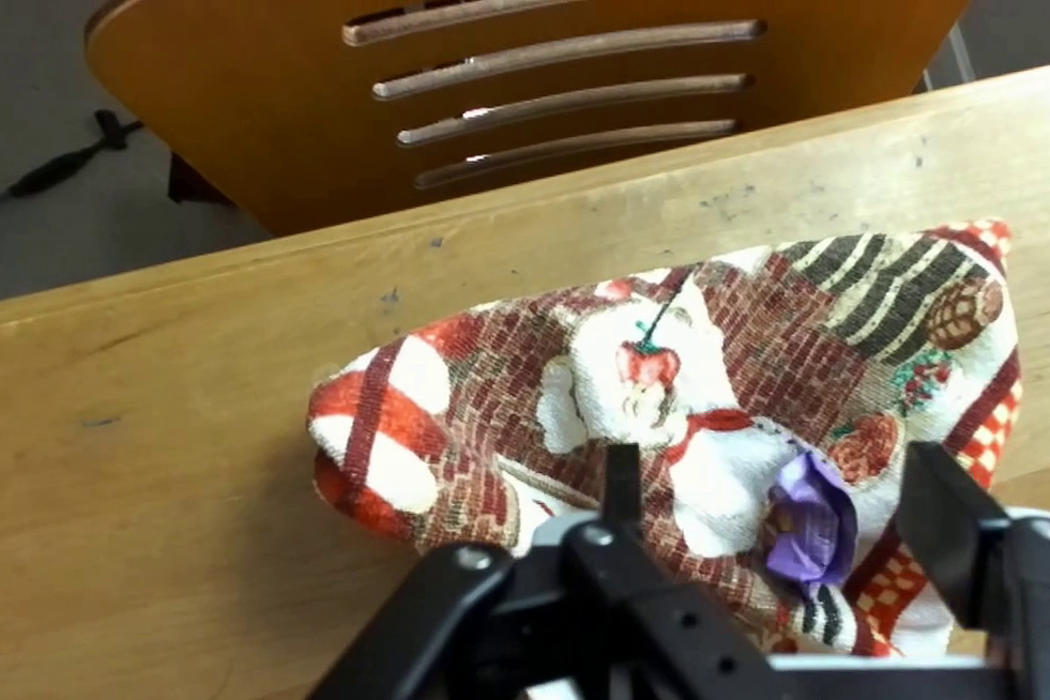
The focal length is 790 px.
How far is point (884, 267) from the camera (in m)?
0.339
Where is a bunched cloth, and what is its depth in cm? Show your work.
Position in the image: (503, 385)
Edges: (331, 505), (1009, 432)
Span in pixels = √((1009 − 331)² + (505 − 432)²) = 682 px
True span ≈ 25.4 cm
Depth = focal length × true span ÷ span in pixels = 790 × 25.4 ÷ 682 = 29.4 cm
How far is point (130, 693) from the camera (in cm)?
31.9
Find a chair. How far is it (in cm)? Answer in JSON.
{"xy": [545, 96], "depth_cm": 43.5}
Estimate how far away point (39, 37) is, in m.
1.074
